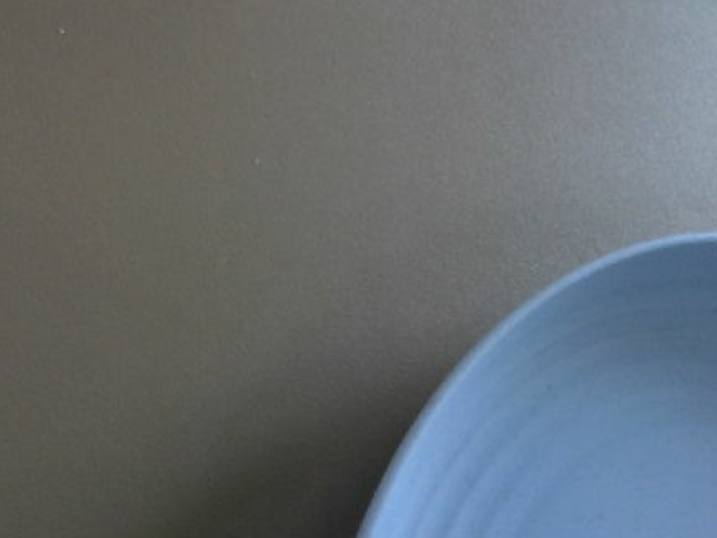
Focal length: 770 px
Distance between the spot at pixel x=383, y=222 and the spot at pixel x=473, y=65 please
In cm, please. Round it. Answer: 5 centimetres or so.
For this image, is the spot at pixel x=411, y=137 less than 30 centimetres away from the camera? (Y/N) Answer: Y
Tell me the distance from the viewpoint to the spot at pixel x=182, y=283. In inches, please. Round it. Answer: The spot at pixel x=182, y=283 sits about 7 inches away.
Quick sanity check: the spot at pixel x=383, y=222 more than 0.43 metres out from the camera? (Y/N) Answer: N
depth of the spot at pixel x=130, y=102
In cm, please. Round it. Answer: That's 18 centimetres.
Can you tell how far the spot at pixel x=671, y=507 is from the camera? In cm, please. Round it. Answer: I'd say 21 centimetres.
